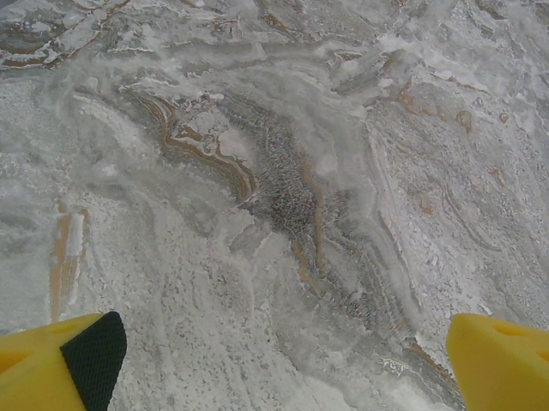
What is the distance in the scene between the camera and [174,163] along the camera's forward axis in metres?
0.173

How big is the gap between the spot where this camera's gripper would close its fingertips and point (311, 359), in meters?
0.083

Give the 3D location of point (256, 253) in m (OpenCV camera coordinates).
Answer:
(-0.011, 0.024, 0.172)

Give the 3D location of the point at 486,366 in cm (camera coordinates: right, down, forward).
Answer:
(4.7, 3.6, 7.5)

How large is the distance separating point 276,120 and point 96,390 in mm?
153

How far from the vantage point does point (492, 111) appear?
0.770 feet

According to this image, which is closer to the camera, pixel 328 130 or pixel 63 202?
pixel 63 202

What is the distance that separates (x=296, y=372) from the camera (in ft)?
0.529

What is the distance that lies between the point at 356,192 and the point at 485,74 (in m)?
0.146

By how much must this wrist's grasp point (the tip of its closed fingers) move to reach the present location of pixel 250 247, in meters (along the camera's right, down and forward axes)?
(-0.015, -0.014, 0.079)

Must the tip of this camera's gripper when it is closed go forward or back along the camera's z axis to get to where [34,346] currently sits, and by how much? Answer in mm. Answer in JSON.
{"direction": "back", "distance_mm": 22}

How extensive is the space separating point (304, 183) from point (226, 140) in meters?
0.049

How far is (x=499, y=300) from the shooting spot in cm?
19.7

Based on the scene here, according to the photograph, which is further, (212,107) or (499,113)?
(499,113)

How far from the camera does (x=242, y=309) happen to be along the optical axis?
0.163 metres

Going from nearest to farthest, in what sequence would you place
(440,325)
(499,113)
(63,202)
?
(63,202)
(440,325)
(499,113)

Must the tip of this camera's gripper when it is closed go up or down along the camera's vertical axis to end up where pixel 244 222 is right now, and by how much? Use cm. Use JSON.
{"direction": "up", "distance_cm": 2.7}

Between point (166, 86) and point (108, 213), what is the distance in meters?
0.076

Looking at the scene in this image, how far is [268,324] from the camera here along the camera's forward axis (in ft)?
0.538

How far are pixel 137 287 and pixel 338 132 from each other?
13.8 centimetres

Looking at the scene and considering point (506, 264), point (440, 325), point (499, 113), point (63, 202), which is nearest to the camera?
point (63, 202)

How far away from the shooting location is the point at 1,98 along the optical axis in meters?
0.162

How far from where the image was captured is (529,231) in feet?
0.706

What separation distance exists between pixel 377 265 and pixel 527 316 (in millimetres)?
101

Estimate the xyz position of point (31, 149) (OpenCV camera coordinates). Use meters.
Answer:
(-0.118, -0.027, 0.159)

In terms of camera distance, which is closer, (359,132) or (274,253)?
(274,253)

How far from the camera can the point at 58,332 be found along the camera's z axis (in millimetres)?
77
